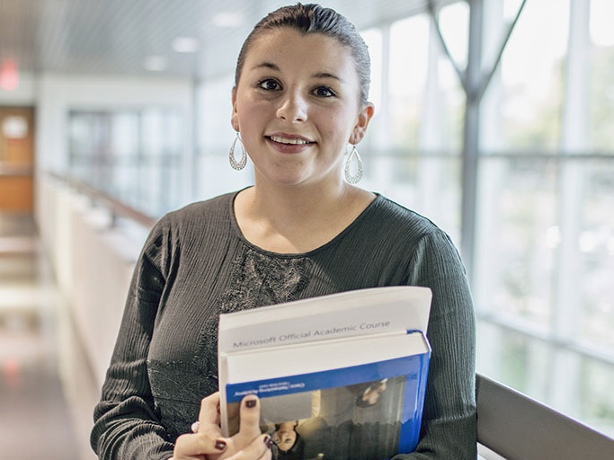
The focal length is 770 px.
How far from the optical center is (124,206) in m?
4.00

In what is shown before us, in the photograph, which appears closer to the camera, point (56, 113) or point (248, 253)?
point (248, 253)

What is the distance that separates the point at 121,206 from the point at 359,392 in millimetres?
3226

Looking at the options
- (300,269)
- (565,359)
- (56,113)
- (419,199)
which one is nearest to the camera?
(300,269)

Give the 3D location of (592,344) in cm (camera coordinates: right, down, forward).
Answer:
(277, 111, 747)

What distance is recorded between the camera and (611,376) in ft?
23.7

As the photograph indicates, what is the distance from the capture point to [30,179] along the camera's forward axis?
65.9 ft

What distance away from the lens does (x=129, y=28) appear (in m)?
11.6

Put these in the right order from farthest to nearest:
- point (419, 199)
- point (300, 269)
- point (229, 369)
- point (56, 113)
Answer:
point (56, 113), point (419, 199), point (300, 269), point (229, 369)

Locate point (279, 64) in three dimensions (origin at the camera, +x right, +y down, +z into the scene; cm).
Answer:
(-5, -29, 135)

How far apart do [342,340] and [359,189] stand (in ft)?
1.52

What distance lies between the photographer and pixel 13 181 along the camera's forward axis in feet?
64.7

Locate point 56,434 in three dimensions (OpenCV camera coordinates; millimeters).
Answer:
(-1410, 1150, 4277)

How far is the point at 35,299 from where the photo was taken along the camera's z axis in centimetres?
808

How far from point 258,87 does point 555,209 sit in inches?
275

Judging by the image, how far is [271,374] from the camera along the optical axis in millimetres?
1007

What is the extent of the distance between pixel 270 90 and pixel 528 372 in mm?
7541

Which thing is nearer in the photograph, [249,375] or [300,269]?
[249,375]

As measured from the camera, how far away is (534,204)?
27.0 feet

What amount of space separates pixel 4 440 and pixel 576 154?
5.76 m

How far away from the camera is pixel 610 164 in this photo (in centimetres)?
702

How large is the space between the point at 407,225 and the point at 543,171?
7.09 m

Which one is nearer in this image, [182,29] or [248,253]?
[248,253]
